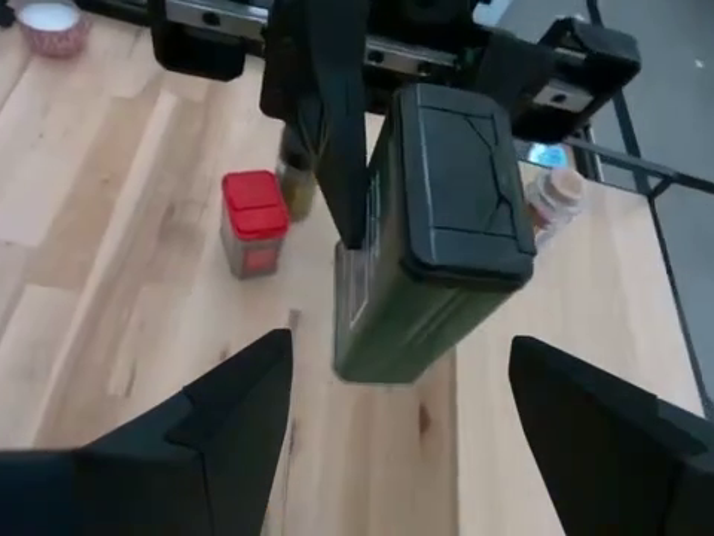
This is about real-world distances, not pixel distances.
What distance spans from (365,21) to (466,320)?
10.0cm

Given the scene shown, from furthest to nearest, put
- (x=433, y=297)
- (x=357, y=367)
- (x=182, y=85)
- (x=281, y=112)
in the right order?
(x=182, y=85) > (x=281, y=112) > (x=357, y=367) > (x=433, y=297)

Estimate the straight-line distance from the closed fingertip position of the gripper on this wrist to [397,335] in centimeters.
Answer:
2.2

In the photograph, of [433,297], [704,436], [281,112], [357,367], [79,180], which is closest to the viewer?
[704,436]

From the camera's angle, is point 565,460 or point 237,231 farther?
point 237,231

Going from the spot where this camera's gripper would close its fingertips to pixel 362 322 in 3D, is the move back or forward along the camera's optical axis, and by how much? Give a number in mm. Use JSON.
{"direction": "forward", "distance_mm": 26}

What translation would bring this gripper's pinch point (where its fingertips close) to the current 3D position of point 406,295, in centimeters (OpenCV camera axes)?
(0.0, -1.3, 0.3)

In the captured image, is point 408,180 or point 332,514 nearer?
point 408,180

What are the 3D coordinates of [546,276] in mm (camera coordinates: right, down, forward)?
(144, 6, 366)

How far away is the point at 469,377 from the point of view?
30.9cm

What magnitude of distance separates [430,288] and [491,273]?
0.53 inches

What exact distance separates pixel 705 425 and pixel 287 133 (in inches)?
15.38

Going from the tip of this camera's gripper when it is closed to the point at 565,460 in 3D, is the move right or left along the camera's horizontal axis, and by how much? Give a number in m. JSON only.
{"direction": "right", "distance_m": 0.025}

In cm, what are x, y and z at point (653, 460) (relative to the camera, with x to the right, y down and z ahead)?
(3.9, 2.5, 6.2)

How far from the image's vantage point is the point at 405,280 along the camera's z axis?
0.108 m

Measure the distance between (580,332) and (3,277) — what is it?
46.4cm

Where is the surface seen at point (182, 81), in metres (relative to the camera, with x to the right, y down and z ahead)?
(-0.200, -0.213, 0.552)

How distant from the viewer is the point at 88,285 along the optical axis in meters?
0.419

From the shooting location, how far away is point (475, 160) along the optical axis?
0.118 m

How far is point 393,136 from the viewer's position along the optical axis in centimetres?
12.6

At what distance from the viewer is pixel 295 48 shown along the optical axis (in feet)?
0.528

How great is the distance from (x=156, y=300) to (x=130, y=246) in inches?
2.35

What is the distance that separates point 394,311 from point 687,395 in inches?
13.24

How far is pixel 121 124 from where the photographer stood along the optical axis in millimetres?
504

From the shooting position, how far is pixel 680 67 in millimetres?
2376

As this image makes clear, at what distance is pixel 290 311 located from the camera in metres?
0.456

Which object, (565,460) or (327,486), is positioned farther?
(327,486)
